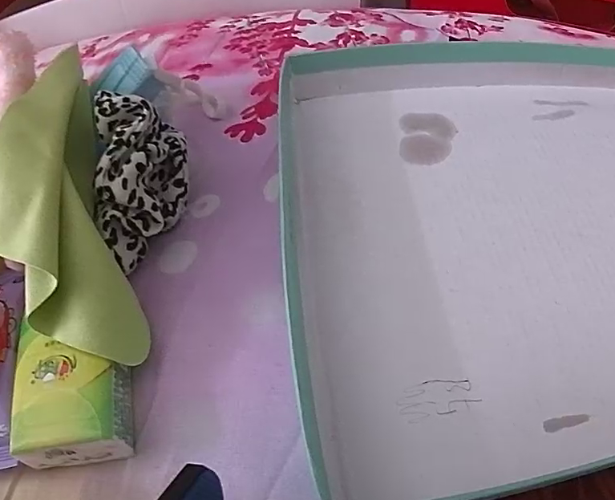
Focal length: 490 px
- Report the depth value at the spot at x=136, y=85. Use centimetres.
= 22.0
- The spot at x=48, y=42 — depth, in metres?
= 0.424
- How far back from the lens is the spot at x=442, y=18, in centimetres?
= 33.3
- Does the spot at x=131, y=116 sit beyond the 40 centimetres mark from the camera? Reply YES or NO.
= NO
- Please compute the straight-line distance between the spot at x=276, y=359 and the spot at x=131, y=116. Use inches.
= 4.5
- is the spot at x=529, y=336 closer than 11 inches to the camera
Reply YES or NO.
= YES
